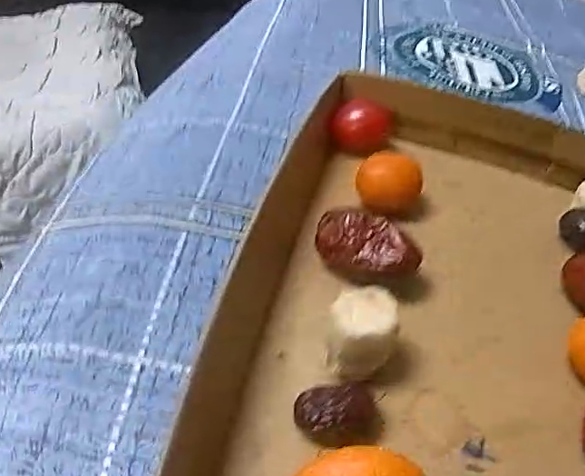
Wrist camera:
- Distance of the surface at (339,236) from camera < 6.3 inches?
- no
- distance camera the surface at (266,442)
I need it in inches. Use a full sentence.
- The camera sees the surface at (266,442) at a depth of 6.9 inches.
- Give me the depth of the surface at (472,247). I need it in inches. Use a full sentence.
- From the viewpoint of this photo, the surface at (472,247) is 10.0 inches away.
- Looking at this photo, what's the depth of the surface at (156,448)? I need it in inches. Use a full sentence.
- From the viewpoint of this photo, the surface at (156,448) is 6.7 inches away.
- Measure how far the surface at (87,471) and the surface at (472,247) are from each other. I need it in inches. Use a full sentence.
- The estimated distance from the surface at (472,247) to the surface at (87,471) is 7.5 inches.
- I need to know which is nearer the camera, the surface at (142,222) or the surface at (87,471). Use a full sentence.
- Between the surface at (87,471) and the surface at (142,222), the nearer to the camera turns out to be the surface at (87,471).
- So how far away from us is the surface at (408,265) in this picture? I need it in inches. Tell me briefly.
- The surface at (408,265) is at a depth of 8.4 inches.
